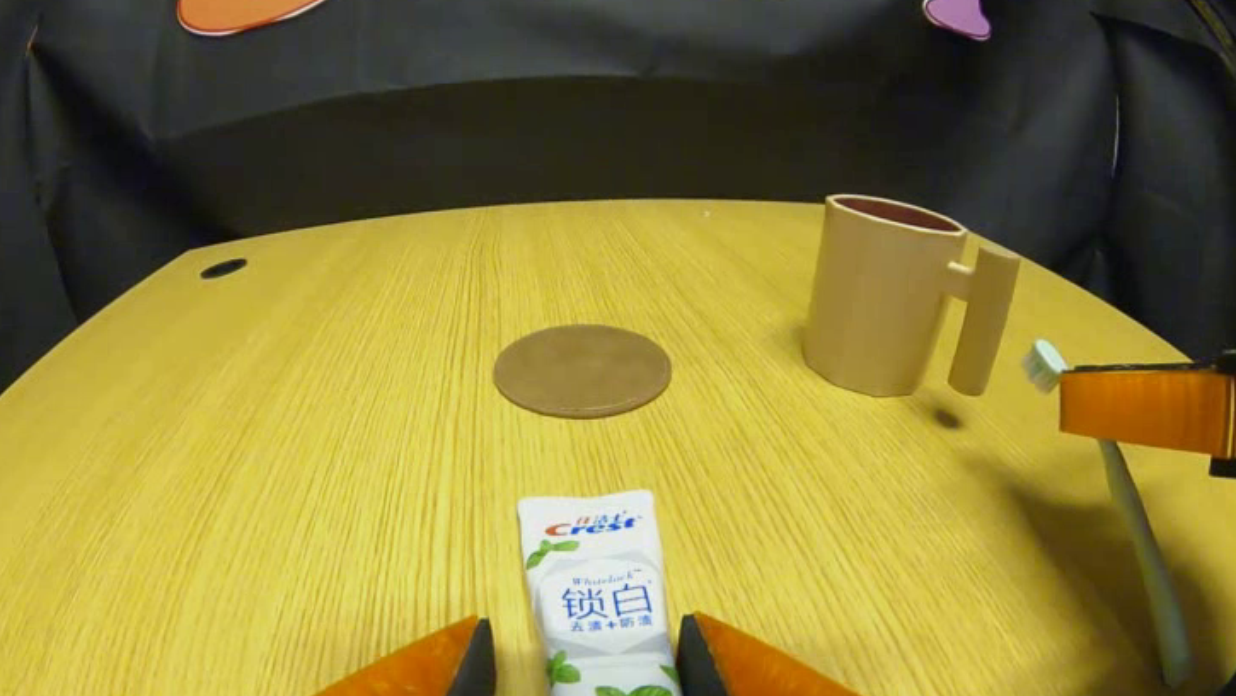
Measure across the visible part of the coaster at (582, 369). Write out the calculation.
Physical size ≈ 9.4 cm
Opposite edges: (493, 371), (672, 371)
Size in the image = 672 - 493 = 179 px
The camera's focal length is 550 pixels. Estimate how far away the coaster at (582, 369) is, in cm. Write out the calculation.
Distance from the camera = focal length · physical size / size in the image = 550 · 9.4 / 179 = 28.9 cm
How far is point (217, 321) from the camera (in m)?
0.360
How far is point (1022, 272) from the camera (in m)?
0.439
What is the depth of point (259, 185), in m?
0.516
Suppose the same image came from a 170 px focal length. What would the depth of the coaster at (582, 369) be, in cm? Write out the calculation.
Distance from the camera = focal length · physical size / size in the image = 170 · 9.4 / 179 = 8.9 cm
